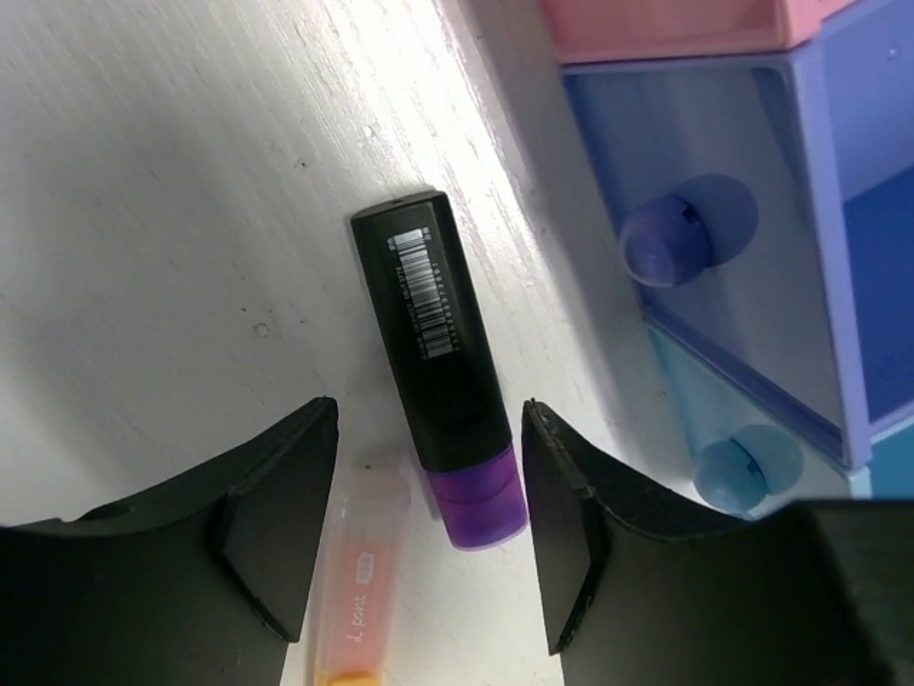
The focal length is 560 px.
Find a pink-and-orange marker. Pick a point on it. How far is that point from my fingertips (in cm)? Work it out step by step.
Where the fingertips would meet: at (426, 411), depth ≈ 14.9 cm
Pink-and-orange marker: at (357, 586), depth ≈ 17.4 cm
Forward = object depth - fingertip depth = 17.4 - 14.9 = 2.5 cm
Right of the fingertips ≈ -2.2 cm
Down from the fingertips ≈ 5.8 cm
Distance = √(forward² + right² + down²) = √(2.5² + (-2.2)² + 5.8²) = 6.7 cm
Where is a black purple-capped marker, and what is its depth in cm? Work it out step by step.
Position in the image: (436, 365)
Edge pixels: (397, 386), (492, 359)
Size in the image = √((492 - 397)² + (386 - 359)²) = 99 px
True size ≈ 2.5 cm
Distance from the camera = focal length × true size / size in the image = 560 × 2.5 / 99 = 14.1 cm
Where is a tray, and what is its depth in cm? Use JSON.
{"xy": [800, 215], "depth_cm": 8.0}
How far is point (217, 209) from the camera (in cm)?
13.0
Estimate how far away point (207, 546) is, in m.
0.072
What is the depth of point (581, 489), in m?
0.085
